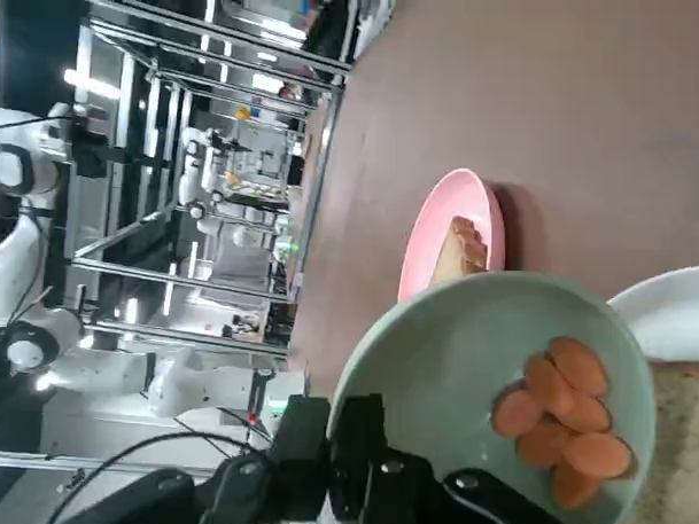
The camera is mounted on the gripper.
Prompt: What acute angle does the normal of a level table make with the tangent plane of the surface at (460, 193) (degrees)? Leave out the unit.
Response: 57

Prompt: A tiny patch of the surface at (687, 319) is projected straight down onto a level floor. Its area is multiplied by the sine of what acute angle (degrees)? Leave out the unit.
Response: 71

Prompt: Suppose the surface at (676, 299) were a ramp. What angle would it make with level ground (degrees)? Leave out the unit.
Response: 47

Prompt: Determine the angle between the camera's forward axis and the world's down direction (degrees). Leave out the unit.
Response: 79

